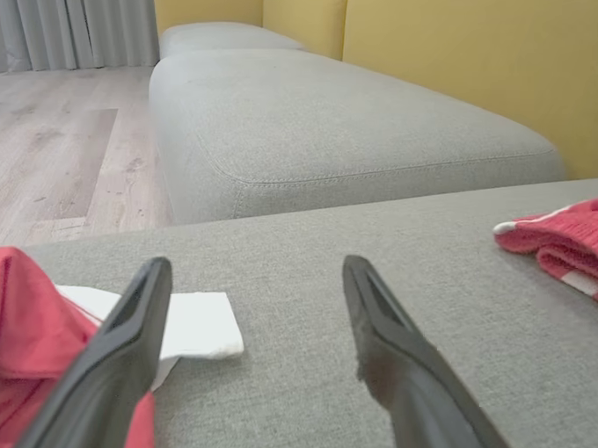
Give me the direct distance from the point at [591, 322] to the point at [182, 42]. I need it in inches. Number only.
70

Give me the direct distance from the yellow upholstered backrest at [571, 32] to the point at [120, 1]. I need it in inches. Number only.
123

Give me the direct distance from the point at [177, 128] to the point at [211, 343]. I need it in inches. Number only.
27

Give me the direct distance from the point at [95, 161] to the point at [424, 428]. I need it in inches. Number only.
62

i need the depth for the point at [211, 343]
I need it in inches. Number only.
7

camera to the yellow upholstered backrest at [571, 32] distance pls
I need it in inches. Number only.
28

